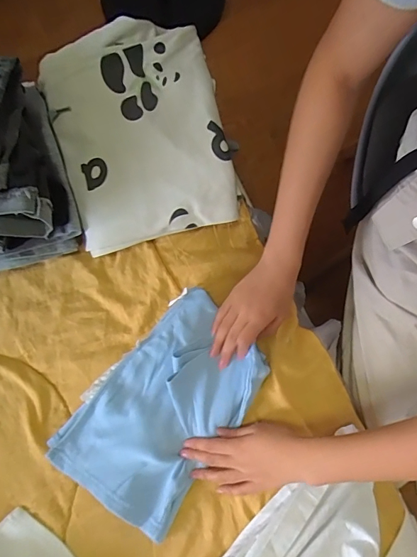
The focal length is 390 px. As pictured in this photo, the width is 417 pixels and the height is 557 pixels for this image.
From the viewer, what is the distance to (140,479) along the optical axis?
486 millimetres

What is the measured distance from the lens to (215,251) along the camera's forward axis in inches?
22.02

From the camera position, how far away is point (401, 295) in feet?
1.56

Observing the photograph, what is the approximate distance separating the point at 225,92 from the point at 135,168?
2.263 ft

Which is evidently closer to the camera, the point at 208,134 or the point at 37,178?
the point at 37,178

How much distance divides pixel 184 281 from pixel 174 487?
0.26 metres

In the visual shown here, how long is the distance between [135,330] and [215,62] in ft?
2.80

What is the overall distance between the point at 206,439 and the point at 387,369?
0.849ft

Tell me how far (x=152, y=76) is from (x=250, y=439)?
0.46 meters

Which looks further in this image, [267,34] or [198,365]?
[267,34]

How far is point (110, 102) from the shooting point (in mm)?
497

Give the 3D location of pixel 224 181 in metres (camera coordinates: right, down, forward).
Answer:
(0.021, -0.124, 0.514)

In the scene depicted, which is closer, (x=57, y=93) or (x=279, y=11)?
(x=57, y=93)

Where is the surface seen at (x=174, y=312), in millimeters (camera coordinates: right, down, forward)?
(-43, 44, 505)

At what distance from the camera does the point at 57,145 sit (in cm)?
51.8

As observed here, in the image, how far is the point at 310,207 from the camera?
1.572 ft

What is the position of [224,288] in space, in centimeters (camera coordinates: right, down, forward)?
(2.2, 1.5, 54.2)

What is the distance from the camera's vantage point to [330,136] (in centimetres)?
43.7

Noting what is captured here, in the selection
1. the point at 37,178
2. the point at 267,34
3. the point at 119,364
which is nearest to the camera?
the point at 37,178

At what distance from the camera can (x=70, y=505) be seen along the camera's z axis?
1.592 feet

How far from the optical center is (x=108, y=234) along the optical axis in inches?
20.48

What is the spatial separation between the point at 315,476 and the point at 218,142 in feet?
1.33

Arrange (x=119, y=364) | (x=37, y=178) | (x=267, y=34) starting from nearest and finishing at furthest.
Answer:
1. (x=37, y=178)
2. (x=119, y=364)
3. (x=267, y=34)
